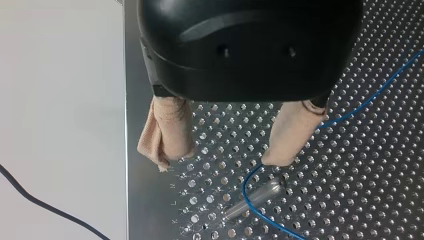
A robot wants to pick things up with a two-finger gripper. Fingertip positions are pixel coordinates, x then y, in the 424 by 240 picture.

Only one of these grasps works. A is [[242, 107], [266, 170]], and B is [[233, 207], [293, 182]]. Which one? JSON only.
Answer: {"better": "B", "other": "misses"}

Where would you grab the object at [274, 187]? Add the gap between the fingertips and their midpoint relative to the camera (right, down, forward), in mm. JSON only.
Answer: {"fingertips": [[249, 178], [274, 214]], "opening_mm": 33, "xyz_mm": [36, 52, 238]}

